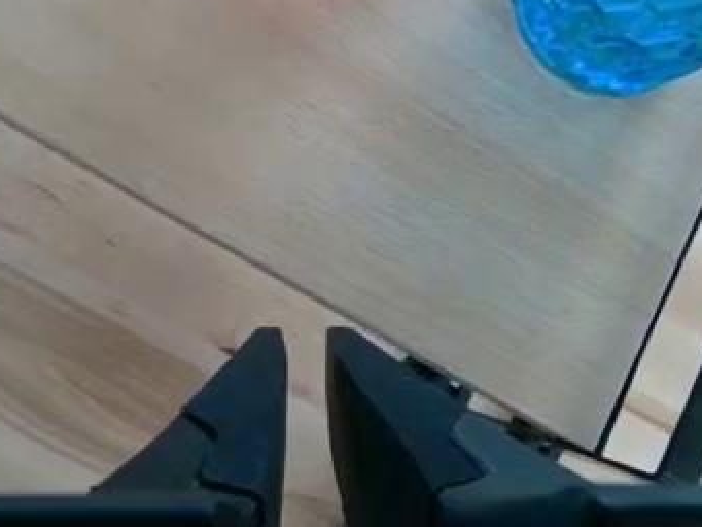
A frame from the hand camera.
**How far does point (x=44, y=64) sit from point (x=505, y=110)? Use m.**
0.133

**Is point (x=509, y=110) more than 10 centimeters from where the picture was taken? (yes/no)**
yes

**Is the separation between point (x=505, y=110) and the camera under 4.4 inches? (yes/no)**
no

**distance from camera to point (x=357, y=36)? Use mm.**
195

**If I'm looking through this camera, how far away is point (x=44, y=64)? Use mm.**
167

